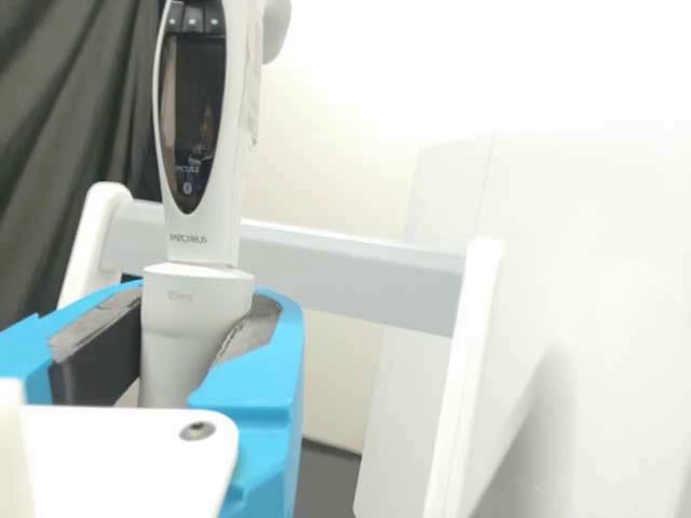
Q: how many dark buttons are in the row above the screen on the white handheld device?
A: three buttons
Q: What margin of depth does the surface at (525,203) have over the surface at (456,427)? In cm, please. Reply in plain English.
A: The gap is 8.5 cm.
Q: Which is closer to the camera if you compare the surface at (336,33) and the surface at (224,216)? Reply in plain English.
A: The surface at (224,216).
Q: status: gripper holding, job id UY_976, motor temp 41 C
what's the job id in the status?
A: The job id is UY_976.
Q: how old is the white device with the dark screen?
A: I can't tell its age from the photo.
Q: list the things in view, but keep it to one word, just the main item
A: Pipette
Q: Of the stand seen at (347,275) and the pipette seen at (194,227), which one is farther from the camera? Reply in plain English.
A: My answer is the stand.
